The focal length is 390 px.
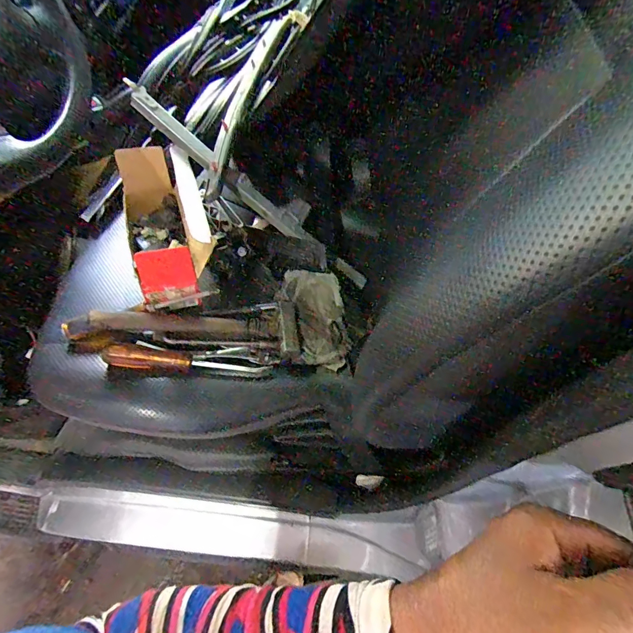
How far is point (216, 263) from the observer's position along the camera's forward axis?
0.582 m

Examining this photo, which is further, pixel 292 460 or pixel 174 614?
pixel 292 460

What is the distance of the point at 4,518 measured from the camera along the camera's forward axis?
1.033m

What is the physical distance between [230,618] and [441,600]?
4.89 inches

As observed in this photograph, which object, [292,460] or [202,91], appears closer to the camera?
[292,460]

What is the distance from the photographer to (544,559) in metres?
0.187

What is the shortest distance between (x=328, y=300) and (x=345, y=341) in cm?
6.2

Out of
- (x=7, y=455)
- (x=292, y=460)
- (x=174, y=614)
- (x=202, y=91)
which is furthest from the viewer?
(x=7, y=455)

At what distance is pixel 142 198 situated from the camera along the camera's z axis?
1.878 ft

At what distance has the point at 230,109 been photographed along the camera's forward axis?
0.570 m

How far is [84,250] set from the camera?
663 millimetres

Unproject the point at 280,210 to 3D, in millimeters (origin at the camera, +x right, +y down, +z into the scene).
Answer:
(-53, -158, 588)

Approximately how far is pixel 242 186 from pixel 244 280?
0.133 metres

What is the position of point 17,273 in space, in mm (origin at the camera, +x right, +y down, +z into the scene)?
(-424, -61, 557)

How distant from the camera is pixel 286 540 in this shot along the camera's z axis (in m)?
0.585

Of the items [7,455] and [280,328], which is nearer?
[280,328]

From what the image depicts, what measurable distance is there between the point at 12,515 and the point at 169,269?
100.7 cm

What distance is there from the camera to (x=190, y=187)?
1.650ft

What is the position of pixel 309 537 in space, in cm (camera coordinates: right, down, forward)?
(-1.1, 32.5, 57.7)

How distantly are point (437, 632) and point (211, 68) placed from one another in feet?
2.929

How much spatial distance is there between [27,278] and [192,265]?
27.2 centimetres

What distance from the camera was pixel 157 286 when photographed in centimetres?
51.0

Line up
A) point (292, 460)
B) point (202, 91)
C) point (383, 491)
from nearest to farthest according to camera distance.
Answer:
point (383, 491) < point (292, 460) < point (202, 91)
